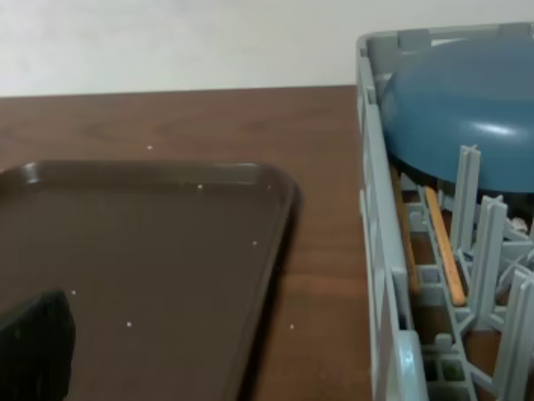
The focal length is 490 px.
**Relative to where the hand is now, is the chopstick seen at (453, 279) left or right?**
Right.

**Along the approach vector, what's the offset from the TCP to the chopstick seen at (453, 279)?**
6.6 inches.

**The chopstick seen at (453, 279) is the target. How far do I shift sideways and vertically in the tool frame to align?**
Right: 3.5 inches, down: 4.9 inches.

